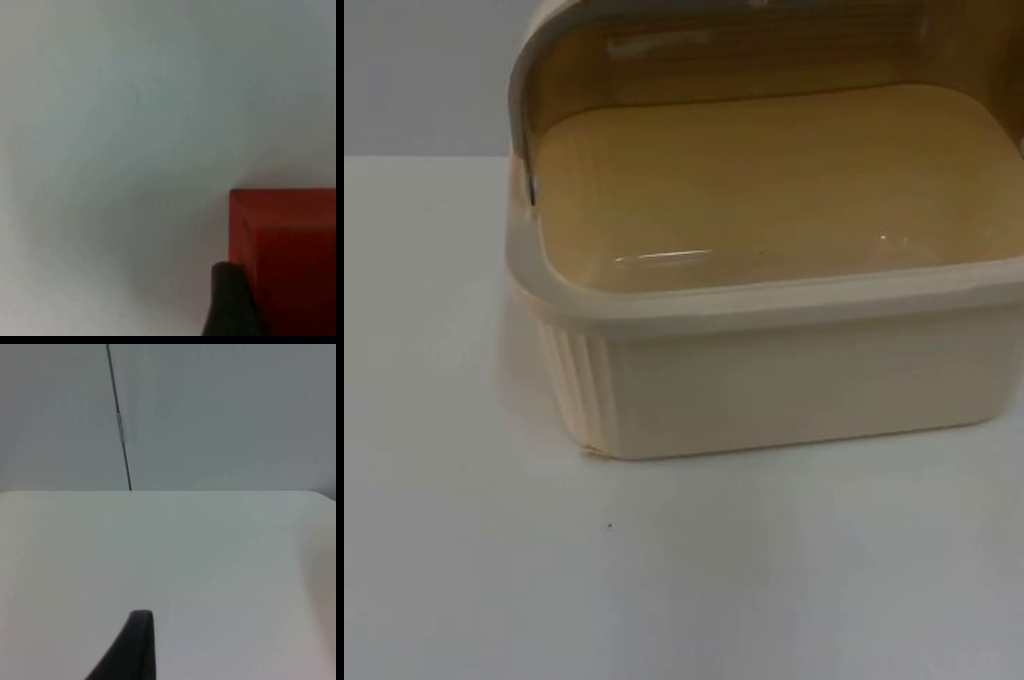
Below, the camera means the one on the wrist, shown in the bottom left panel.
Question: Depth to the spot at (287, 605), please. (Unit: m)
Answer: 0.52

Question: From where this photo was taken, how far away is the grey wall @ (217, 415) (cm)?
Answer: 55

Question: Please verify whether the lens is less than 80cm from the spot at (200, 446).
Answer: yes

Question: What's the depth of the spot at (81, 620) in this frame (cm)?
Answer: 52

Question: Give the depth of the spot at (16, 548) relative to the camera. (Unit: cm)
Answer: 59

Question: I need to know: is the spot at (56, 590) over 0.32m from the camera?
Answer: yes

